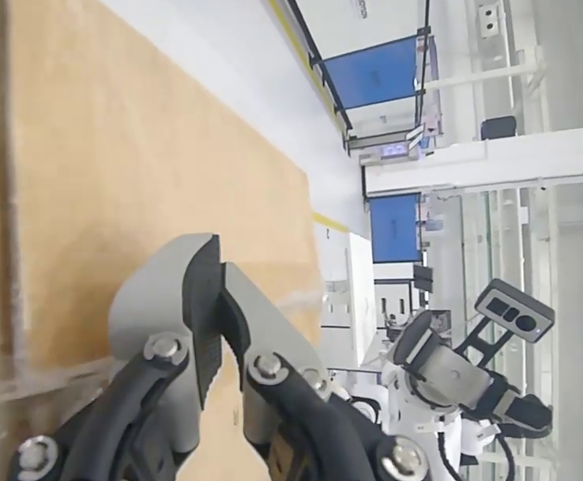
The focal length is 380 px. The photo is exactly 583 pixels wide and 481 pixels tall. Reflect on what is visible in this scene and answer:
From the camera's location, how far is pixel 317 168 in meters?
3.989

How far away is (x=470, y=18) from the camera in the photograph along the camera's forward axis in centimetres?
518.0

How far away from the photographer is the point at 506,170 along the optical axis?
4979 mm

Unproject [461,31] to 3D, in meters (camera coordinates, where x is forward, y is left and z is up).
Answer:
(5.220, -2.099, 2.613)

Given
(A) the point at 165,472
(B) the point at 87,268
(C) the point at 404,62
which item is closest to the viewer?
(A) the point at 165,472

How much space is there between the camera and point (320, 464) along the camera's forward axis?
67 mm

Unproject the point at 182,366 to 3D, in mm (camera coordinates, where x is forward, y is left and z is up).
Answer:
(84, 25, -30)

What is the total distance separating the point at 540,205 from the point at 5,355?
6.590 meters

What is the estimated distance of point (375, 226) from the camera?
6109mm

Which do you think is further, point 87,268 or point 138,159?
point 138,159

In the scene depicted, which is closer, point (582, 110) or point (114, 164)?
point (114, 164)

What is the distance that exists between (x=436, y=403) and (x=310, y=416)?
0.411m

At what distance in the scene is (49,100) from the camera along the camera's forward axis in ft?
0.310

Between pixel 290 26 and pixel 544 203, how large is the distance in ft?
14.274

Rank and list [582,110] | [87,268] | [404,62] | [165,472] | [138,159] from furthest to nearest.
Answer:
[582,110]
[404,62]
[138,159]
[87,268]
[165,472]

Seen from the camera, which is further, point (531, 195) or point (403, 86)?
point (531, 195)

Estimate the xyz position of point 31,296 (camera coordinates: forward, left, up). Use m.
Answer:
(0.082, 0.064, -0.014)

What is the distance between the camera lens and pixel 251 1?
2.527m

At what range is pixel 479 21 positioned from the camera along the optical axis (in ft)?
17.000

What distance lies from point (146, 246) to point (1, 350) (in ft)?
0.190

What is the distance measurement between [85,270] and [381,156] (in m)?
5.912

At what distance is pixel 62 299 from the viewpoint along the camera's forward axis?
0.091m

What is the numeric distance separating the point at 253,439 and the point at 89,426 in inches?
1.62
